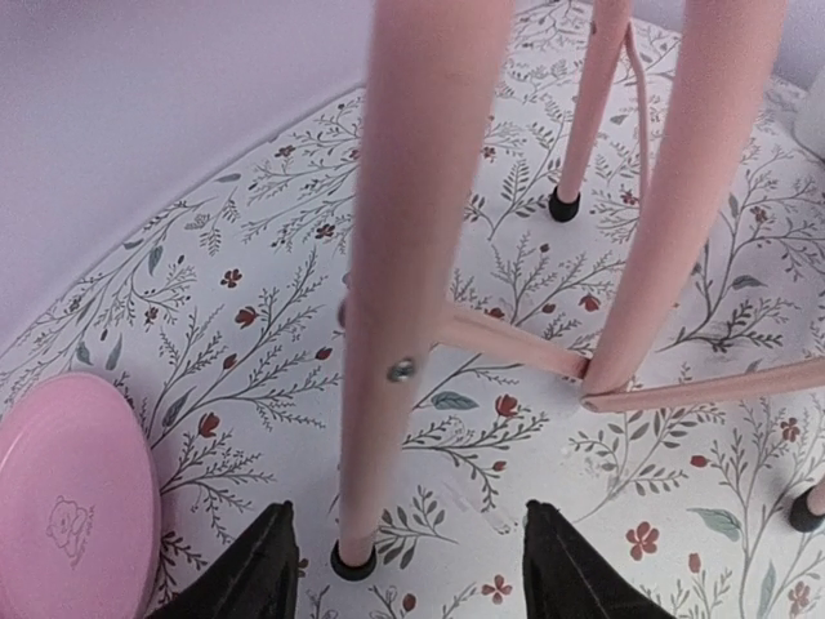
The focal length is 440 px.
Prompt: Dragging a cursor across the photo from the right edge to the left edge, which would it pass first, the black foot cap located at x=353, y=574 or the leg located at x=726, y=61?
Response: The leg

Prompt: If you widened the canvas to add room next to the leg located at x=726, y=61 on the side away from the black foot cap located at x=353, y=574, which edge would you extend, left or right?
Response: Right

